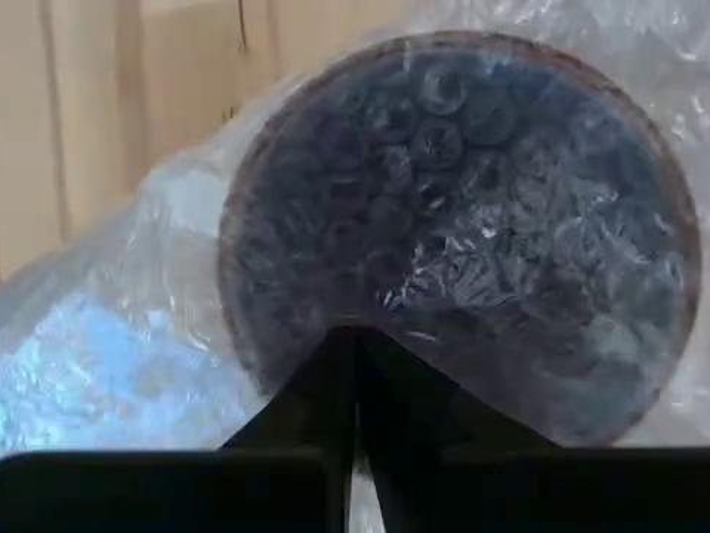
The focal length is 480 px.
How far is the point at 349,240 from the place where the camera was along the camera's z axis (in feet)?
0.369

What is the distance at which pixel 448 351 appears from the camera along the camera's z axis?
0.112m

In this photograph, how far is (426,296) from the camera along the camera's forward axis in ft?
0.368

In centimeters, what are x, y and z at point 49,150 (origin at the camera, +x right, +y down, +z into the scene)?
(-13.7, -5.2, 20.3)

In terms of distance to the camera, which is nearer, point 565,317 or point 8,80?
point 565,317

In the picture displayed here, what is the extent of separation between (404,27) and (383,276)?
11.3cm

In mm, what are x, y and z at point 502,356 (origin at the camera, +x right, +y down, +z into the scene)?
(34, 21, 113)

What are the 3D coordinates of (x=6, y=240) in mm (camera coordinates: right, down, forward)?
(-164, -12, 210)

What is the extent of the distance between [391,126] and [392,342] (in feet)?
0.160

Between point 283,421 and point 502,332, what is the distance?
66 mm

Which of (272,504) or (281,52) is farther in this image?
(281,52)

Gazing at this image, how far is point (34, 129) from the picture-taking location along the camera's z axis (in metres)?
0.203

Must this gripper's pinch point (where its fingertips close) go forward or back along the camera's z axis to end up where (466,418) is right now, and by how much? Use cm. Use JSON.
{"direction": "back", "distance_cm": 4.4}

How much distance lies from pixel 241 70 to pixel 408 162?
111 millimetres

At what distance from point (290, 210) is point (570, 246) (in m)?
0.064

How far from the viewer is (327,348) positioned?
3.58 inches

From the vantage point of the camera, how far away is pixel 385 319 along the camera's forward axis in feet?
0.368

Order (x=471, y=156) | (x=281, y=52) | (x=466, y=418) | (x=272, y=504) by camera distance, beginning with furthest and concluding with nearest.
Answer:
(x=281, y=52) → (x=471, y=156) → (x=466, y=418) → (x=272, y=504)

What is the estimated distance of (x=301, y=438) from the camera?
0.192ft

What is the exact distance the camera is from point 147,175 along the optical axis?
0.197 meters

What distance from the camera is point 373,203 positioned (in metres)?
0.111

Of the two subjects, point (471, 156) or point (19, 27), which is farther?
point (19, 27)

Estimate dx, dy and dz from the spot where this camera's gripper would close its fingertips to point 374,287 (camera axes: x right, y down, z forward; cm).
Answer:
(0.3, -1.4, 0.3)

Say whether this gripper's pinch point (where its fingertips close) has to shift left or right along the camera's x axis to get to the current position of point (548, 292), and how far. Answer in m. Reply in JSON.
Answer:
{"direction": "right", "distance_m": 0.042}

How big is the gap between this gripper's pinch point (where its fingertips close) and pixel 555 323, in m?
0.045

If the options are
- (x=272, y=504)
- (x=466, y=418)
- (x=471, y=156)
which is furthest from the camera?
(x=471, y=156)

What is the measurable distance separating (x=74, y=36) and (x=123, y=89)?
0.033 meters
